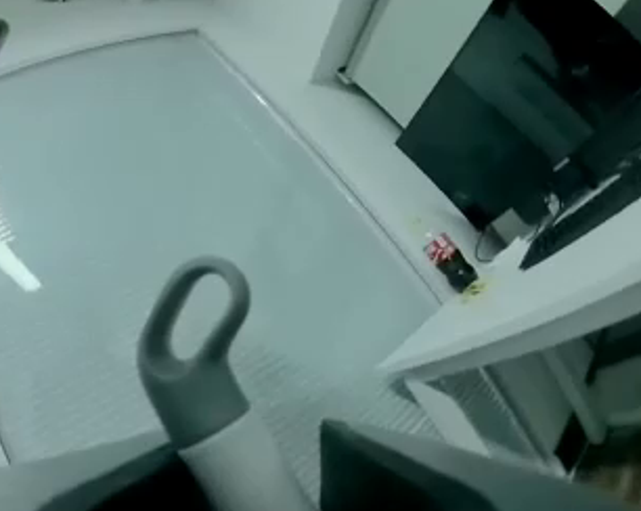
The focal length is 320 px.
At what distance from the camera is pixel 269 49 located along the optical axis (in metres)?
1.334

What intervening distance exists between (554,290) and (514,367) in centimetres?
66.3

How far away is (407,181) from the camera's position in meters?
1.162

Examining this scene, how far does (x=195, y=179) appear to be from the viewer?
0.876 meters

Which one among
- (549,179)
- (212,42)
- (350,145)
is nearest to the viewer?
(549,179)

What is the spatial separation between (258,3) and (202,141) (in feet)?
2.974

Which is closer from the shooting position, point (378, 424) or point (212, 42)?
point (378, 424)

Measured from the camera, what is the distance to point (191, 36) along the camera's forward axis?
1253mm

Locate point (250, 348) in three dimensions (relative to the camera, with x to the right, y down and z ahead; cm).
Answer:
(-16.1, 21.7, 70.2)

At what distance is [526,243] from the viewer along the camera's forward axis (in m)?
0.765

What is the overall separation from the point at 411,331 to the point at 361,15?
3.891 ft

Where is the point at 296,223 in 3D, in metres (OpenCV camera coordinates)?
(-0.070, -0.096, 0.928)

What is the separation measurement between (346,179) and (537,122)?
0.584 metres

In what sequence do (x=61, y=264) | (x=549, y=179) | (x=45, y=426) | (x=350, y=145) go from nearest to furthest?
(x=45, y=426), (x=61, y=264), (x=549, y=179), (x=350, y=145)

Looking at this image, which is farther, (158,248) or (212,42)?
(212,42)

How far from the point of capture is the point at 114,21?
1.131 metres

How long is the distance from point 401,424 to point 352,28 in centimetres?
140.3

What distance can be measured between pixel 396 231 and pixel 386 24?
0.806 meters

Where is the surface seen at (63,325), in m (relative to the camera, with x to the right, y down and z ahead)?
(-0.568, 0.153, 0.561)

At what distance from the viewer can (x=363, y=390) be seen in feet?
2.472

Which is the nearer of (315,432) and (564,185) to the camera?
(315,432)

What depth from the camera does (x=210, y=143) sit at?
0.964 metres

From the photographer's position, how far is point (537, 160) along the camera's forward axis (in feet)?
2.261
